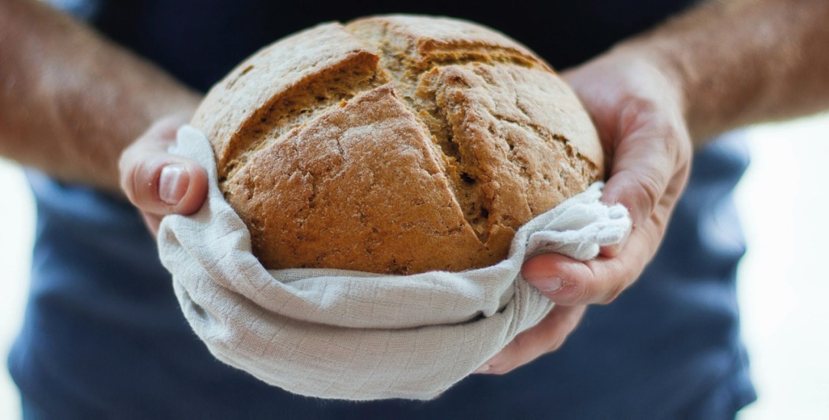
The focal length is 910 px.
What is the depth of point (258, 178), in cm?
47.5
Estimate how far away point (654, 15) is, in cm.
69.0
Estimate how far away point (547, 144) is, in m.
0.491
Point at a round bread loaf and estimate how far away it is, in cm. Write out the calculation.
Location: (394, 145)
Endpoints: (216, 148), (597, 138)
Apparent size = sqrt((597 - 216)^2 + (148 - 138)^2) = 381 px
Physical size ≈ 20.0 cm
Depth = focal length * physical size / apparent size = 910 * 20.0 / 381 = 47.8 cm
